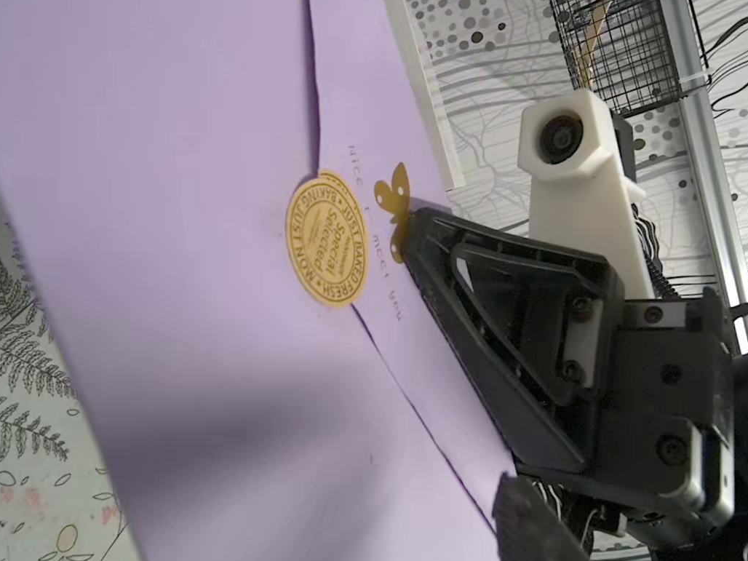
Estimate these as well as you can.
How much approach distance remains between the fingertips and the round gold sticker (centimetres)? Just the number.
2.9
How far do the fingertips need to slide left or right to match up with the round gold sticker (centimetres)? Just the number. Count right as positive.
-0.9
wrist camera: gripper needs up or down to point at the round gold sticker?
up
